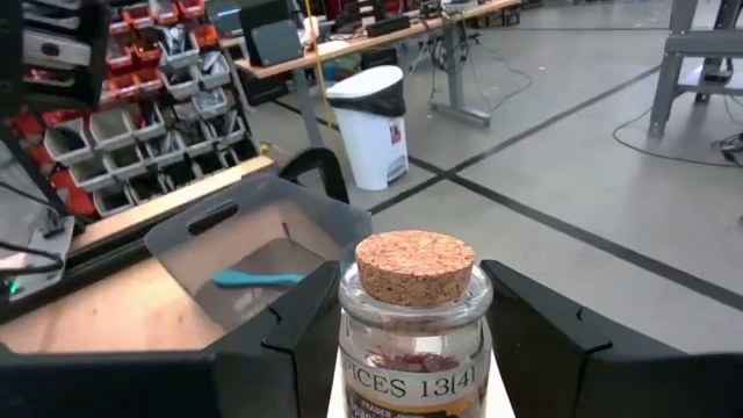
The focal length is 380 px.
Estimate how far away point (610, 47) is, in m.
3.760
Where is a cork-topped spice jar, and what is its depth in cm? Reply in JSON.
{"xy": [416, 289], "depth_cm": 8.3}
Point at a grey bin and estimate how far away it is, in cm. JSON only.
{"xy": [67, 156], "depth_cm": 167.8}
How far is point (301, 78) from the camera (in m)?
2.307
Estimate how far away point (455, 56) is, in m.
2.664
